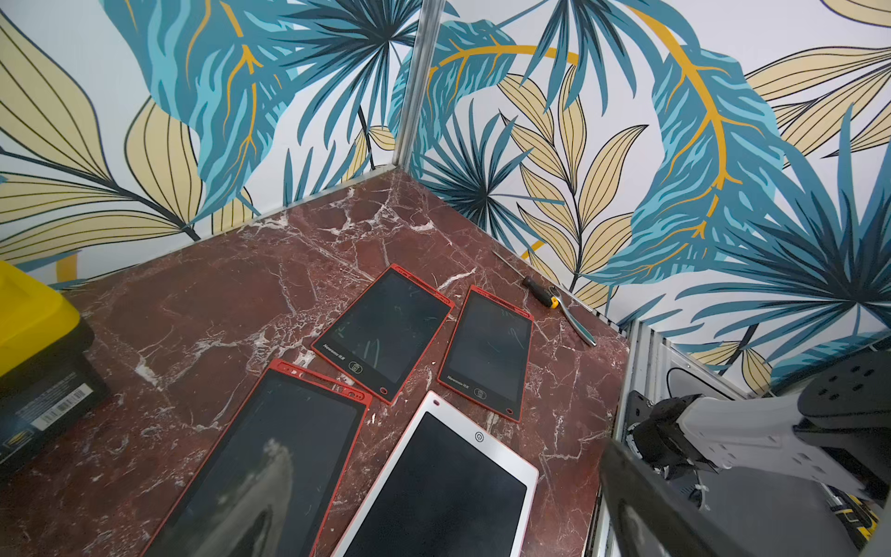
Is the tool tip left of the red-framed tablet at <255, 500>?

nope

